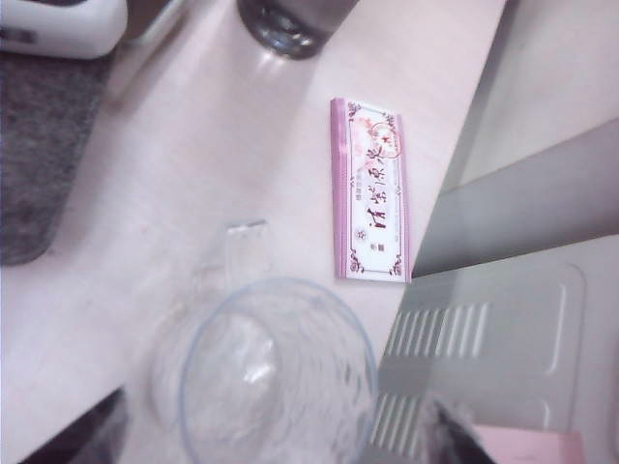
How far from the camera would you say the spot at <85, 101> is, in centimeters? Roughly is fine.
18 cm

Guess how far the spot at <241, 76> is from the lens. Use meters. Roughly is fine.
0.29 m

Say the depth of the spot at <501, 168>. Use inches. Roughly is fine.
14 in

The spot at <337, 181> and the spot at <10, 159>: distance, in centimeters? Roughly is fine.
19 cm

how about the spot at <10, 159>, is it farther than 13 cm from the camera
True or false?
true

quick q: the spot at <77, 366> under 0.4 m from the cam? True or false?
true

